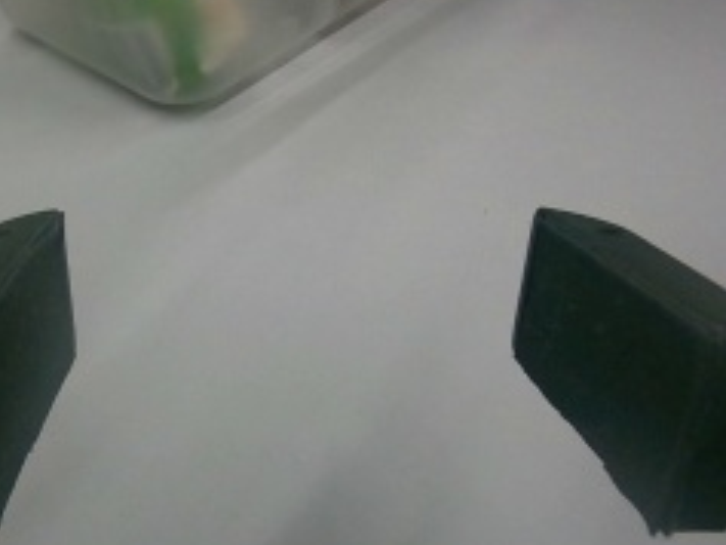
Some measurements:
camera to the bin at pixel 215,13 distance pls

21.2 centimeters

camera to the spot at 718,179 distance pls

22.7 centimeters

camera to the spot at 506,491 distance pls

14.8 centimeters

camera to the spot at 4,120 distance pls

23.1 centimeters

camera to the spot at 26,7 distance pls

24.6 centimeters

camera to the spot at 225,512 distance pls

13.8 centimeters

